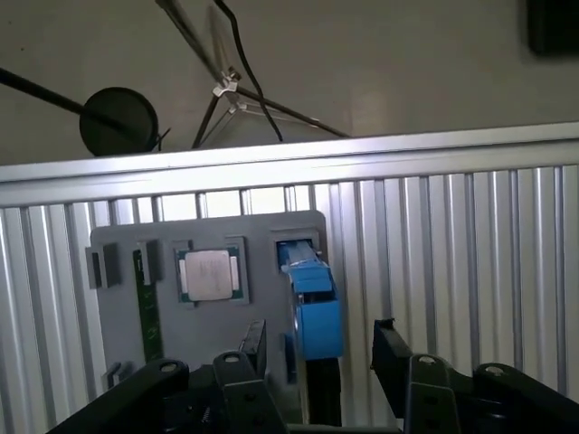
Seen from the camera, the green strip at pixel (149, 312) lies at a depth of 30.2 centimeters.
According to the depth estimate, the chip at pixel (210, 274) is 29.7 centimeters from the camera.
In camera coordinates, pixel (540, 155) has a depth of 31.4 centimeters.
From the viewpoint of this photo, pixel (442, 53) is 111.9 centimeters away.
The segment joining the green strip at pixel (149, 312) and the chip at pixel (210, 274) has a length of 6.3 centimeters.
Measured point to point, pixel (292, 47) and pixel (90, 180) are 97.0 centimeters apart.
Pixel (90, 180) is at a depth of 31.1 centimeters.
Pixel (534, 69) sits 111.7 centimeters from the camera.
